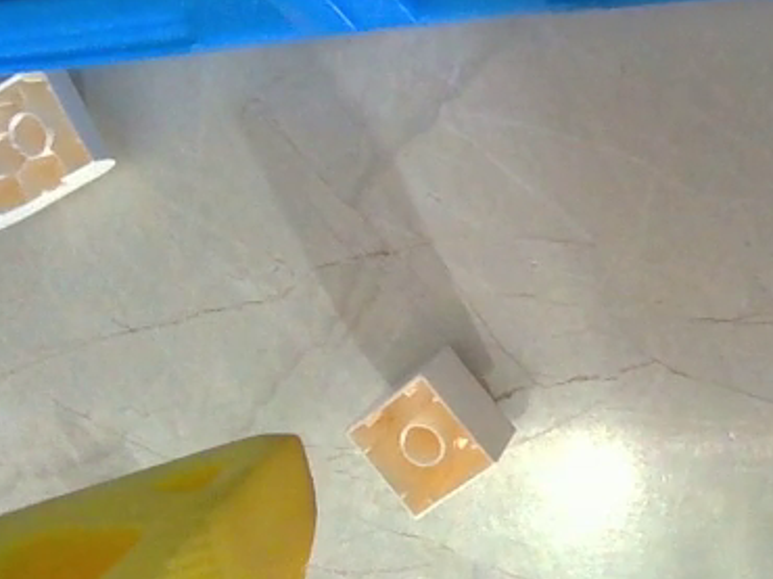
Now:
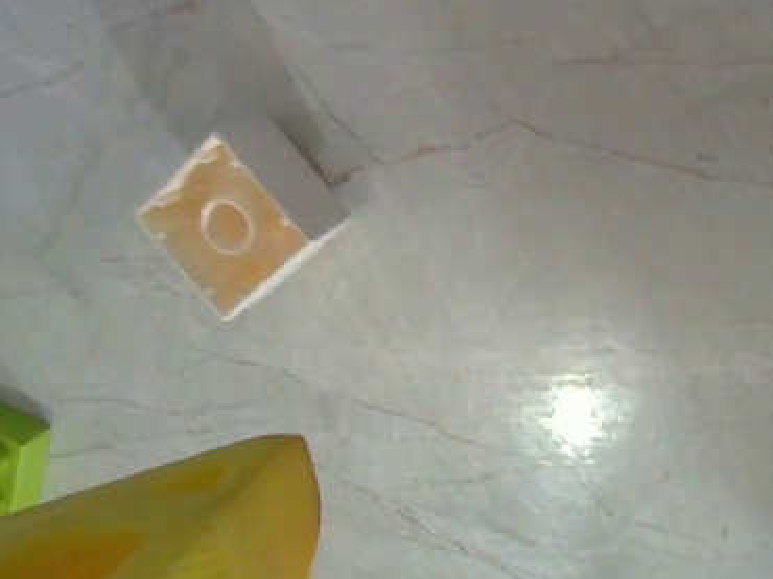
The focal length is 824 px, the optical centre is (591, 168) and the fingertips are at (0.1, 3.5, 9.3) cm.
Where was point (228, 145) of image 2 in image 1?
[429, 383]
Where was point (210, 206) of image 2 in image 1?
[409, 428]
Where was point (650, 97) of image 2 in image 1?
[767, 350]
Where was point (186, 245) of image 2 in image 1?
[386, 456]
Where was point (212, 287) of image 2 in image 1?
[405, 491]
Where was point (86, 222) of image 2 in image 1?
[280, 415]
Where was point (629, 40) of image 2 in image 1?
[752, 306]
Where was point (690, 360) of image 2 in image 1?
out of view
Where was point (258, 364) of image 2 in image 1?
[419, 537]
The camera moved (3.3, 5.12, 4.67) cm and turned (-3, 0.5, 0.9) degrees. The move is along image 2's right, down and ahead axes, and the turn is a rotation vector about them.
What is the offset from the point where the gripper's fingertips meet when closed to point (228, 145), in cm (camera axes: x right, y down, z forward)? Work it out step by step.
Same point in image 1: (429, 383)
Lens distortion: small
Corrected for the turn = (429, 383) rotated by (3, -0.5, -0.9) degrees = (427, 340)
Disparity in x = 427 - 228 = 199 px
Pixels from centre = 427 - 591 = -164 px
Depth = (focal length * move right - pixels from centre * move ahead) / disparity = (824 * 3.3 - (-164) * 4.67) / 199 = (2719.2 - (-765.88)) / 199 = 3485.08 / 199 = 17.5 cm
Right of the camera = (x - centre x) * depth / focal length = (228 - 591) * 17.5 / 824 = -7.7 cm
Down from the camera = (y - centre y) * depth / focal length = (145 - 168) * 17.5 / 824 = -0.5 cm
Offset = (right, down, depth) - fingertips = (-7.7, -0.5, 17.5) - (0.1, 3.5, 9.3) = (-7.8, -4.0, 8.2) cm
If I closed now, would that point be between the fingertips? no
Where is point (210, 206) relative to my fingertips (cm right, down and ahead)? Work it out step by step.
Same point in image 1: (409, 428)
Lens distortion: small
Corrected for the turn = (409, 428) rotated by (3, -0.5, -0.9) degrees = (408, 385)
Disparity in x = 408 - 210 = 198 px
Pixels from centre = 408 - 591 = -183 px
Depth = (focal length * move right - pixels from centre * move ahead) / disparity = (824 * 3.3 - (-183) * 4.67) / 198 = (2719.2 - (-854.61)) / 198 = 3573.81 / 198 = 18.0 cm
Right of the camera = (x - centre x) * depth / focal length = (210 - 591) * 18.0 / 824 = -8.3 cm
Down from the camera = (y - centre y) * depth / focal length = (206 - 168) * 18.0 / 824 = 0.8 cm
Offset = (right, down, depth) - fingertips = (-8.3, 0.8, 18.0) - (0.1, 3.5, 9.3) = (-8.4, -2.7, 8.7) cm
If I closed now, would that point be between the fingertips? no
